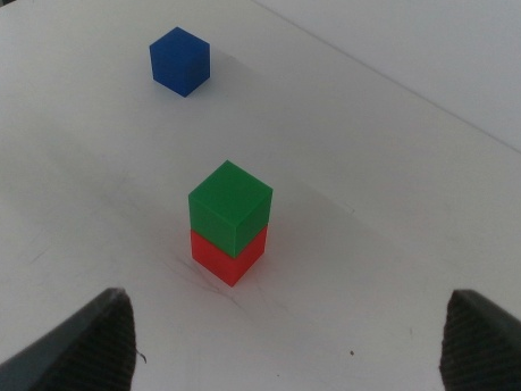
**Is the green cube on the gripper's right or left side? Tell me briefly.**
Easy: left.

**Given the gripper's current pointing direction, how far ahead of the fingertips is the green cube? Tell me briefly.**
About 27.5 centimetres.

